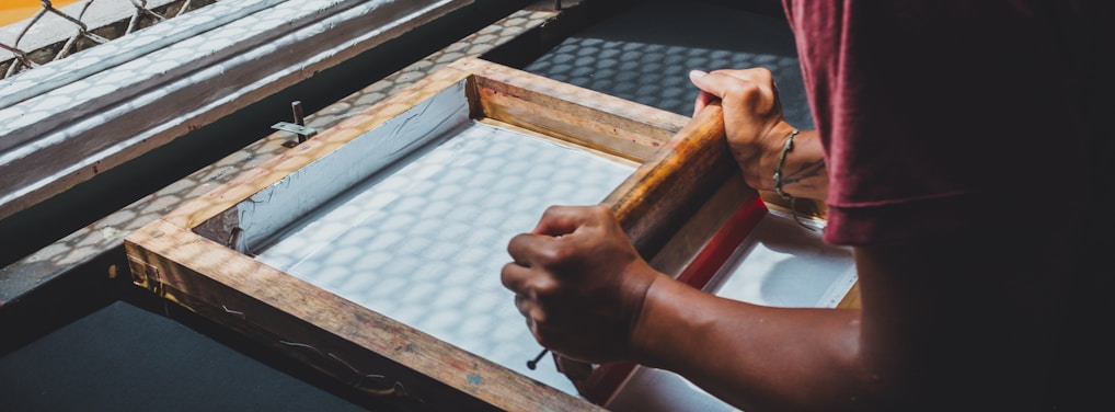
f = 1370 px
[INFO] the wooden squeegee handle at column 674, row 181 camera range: 1.22 m
